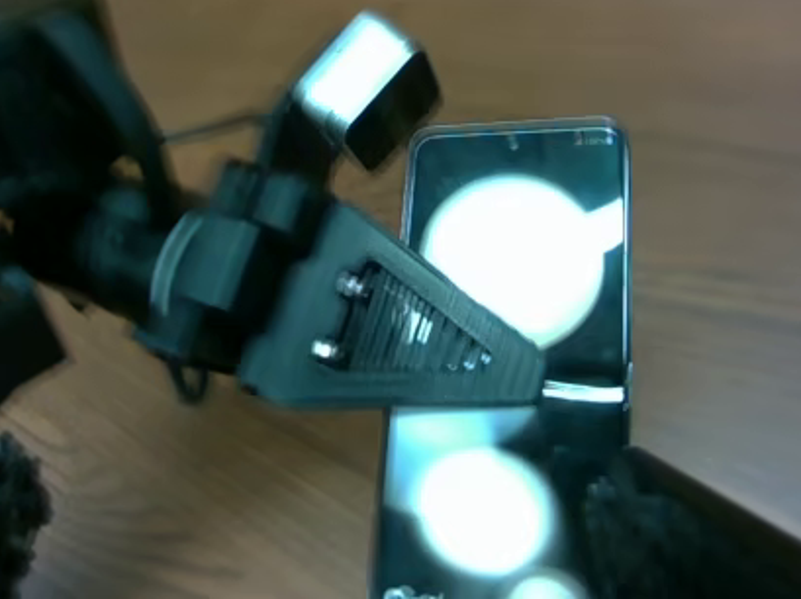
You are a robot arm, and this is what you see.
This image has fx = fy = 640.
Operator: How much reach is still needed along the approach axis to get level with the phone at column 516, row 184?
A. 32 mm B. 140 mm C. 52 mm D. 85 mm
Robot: B. 140 mm
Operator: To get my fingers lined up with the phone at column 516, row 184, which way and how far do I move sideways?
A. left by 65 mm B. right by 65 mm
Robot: B. right by 65 mm
